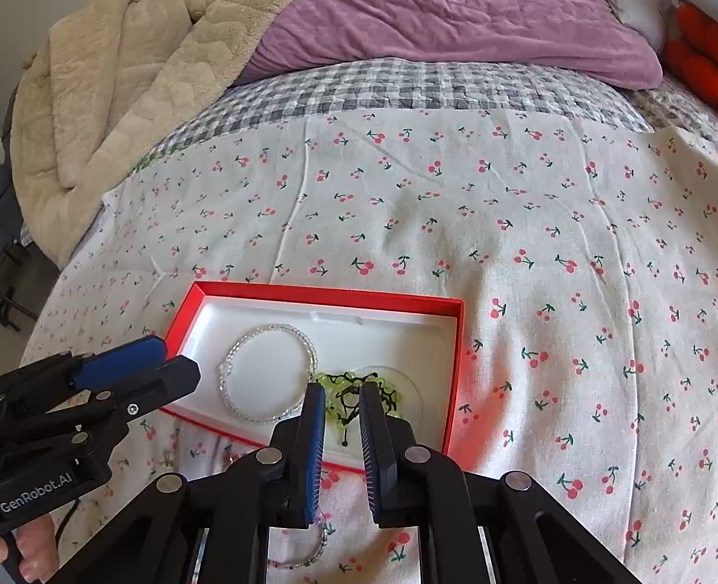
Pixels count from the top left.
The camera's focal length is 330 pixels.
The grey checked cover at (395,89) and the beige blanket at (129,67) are 66.0 cm apart.
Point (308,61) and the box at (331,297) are 48.6 cm apart.
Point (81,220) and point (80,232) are 2.3 cm apart.
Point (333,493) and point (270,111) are 41.5 cm apart.
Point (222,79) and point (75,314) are 44.4 cm apart.
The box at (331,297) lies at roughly 18.8 cm from the camera.
